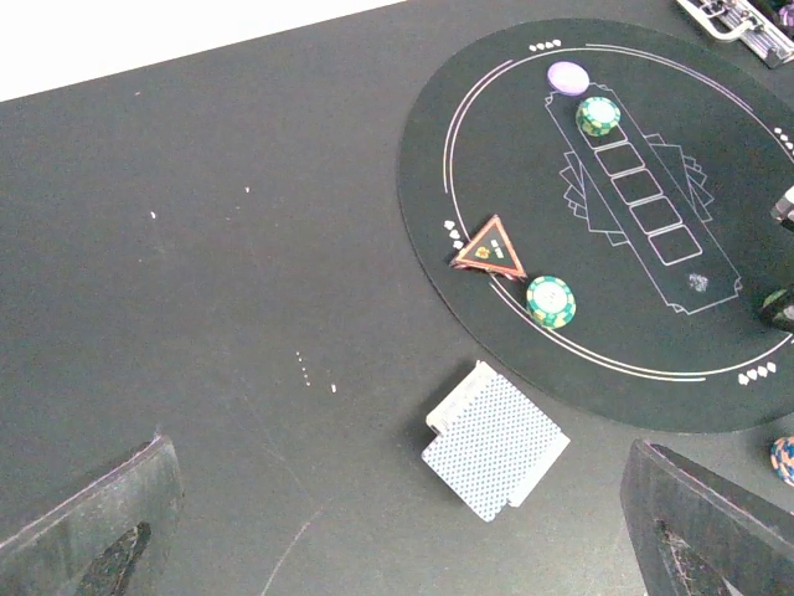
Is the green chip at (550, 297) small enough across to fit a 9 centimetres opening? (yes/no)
Yes
